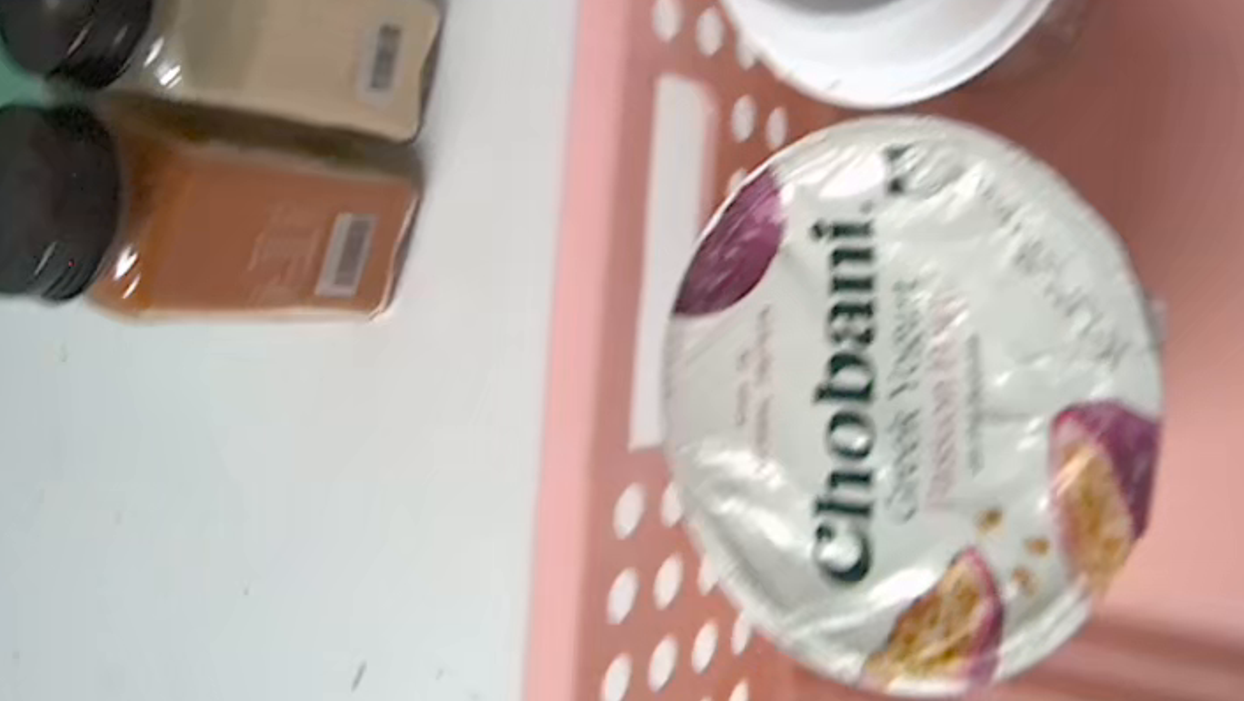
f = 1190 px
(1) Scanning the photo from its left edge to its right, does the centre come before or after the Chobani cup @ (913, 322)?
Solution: before
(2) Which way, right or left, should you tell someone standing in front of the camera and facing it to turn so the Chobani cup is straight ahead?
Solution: left
